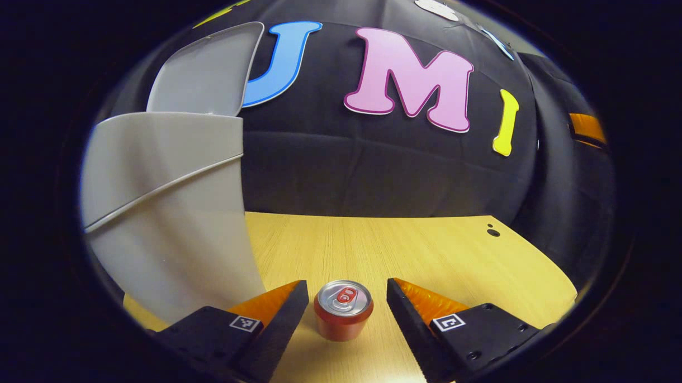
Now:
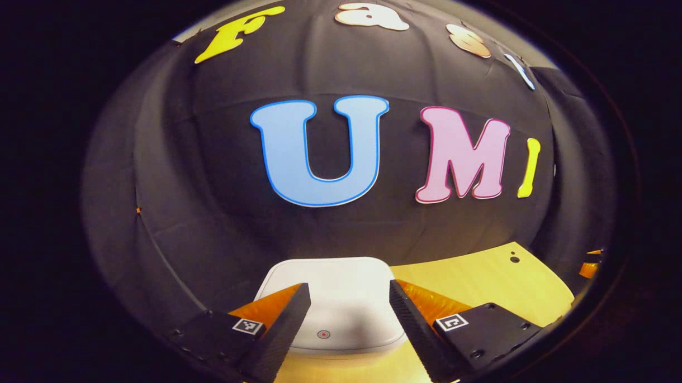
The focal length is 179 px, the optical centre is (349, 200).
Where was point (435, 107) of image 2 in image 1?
[373, 28]
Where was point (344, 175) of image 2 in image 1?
[261, 75]
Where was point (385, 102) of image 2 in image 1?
[319, 24]
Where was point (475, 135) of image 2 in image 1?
[425, 58]
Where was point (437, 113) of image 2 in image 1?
[375, 31]
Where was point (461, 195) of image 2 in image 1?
[410, 113]
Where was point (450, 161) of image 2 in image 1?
[390, 71]
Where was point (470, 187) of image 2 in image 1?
[422, 107]
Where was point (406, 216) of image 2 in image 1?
[335, 130]
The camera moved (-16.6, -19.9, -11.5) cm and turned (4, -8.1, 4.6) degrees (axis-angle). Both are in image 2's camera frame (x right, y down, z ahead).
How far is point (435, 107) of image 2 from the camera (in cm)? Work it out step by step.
Same point in image 1: (373, 28)
Lens distortion: too large to triangulate
Depth by eye ≈ 36.6 cm
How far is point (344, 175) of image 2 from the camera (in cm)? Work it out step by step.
Same point in image 1: (261, 75)
Lens distortion: too large to triangulate
Depth by eye ≈ 44.2 cm
